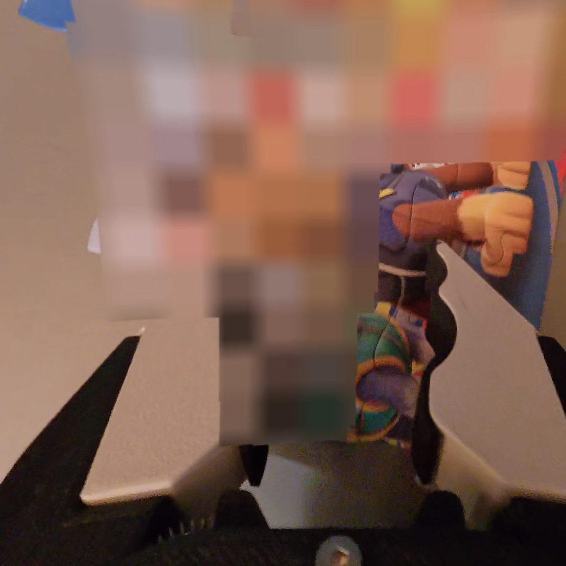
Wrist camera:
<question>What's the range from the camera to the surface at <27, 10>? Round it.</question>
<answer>Estimated at 0.18 m.</answer>
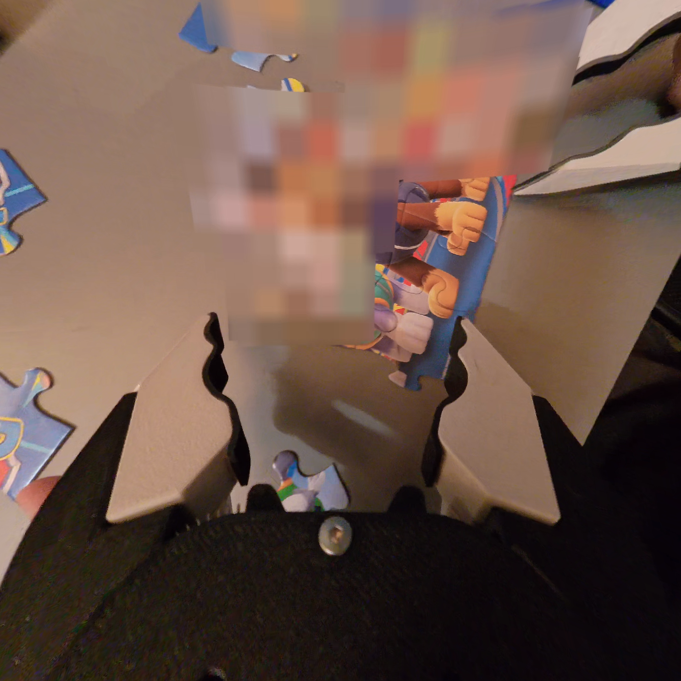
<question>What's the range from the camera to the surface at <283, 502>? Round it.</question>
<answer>Estimated at 0.15 m.</answer>
